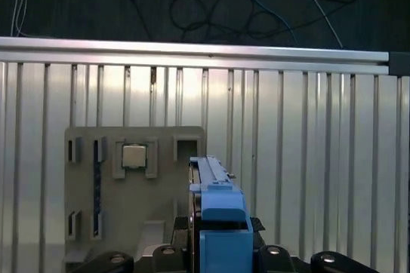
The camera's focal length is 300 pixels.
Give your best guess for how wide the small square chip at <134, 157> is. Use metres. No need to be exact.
0.03 meters.

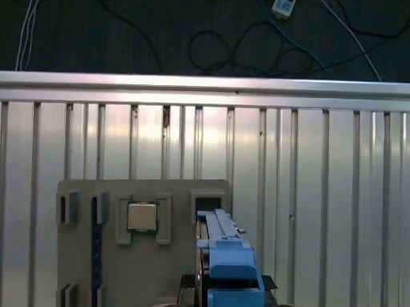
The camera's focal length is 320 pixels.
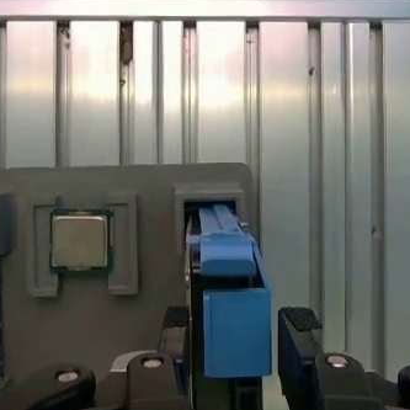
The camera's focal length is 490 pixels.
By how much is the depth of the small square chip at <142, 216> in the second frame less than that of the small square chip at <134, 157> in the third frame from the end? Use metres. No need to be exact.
0.06 meters.

